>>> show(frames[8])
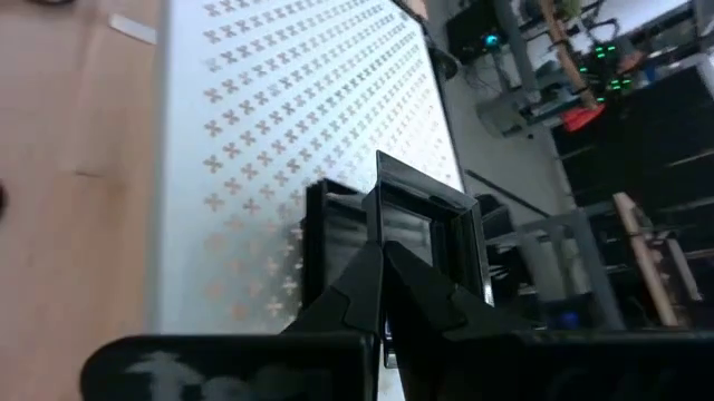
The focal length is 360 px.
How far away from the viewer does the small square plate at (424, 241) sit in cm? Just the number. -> 13.8
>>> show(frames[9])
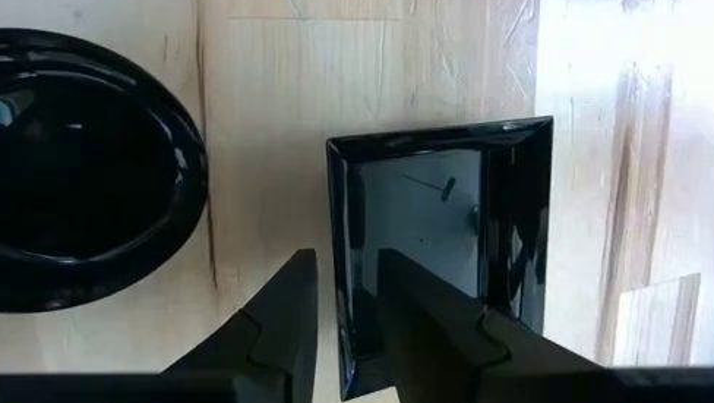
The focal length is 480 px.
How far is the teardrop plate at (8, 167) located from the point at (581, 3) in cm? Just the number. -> 15.0
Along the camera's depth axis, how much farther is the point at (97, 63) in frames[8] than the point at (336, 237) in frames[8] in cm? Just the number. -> 14.5
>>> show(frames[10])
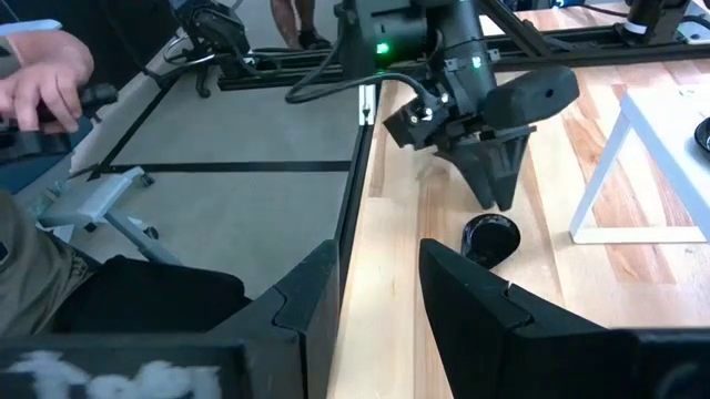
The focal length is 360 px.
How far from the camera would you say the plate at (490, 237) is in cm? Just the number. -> 32.5
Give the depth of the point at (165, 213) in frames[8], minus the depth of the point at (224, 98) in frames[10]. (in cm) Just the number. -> -204.3
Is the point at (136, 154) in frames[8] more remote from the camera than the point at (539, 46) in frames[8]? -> No.
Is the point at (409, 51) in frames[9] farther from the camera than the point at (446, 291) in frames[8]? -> Yes.
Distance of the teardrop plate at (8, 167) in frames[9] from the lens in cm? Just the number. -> 7.7
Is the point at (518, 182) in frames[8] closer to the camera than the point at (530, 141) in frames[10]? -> No.
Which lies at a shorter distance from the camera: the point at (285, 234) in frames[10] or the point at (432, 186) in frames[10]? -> point at (432, 186) in frames[10]
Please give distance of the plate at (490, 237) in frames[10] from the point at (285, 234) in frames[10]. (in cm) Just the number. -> 115.4
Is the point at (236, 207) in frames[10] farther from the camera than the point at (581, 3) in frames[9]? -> Yes.
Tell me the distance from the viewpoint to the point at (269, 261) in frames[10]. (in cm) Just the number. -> 133.6
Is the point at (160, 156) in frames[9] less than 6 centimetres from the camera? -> No.
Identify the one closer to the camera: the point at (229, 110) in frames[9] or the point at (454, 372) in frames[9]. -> point at (454, 372) in frames[9]
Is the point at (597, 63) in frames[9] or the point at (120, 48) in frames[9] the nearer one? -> point at (120, 48) in frames[9]
